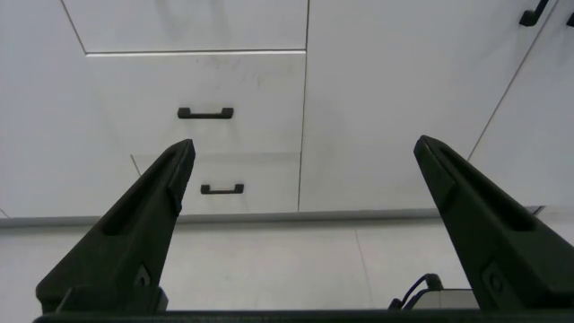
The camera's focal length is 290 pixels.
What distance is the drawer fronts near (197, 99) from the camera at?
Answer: 0.546m
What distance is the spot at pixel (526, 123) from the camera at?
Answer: 0.617m
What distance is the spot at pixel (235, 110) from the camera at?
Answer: 0.565m
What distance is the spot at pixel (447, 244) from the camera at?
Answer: 0.820m
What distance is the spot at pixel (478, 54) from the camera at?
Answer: 0.518m
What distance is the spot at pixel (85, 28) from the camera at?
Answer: 0.472m
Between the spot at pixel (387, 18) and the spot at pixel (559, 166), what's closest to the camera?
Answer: The spot at pixel (387, 18)
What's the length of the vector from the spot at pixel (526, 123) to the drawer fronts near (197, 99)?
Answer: 0.678m
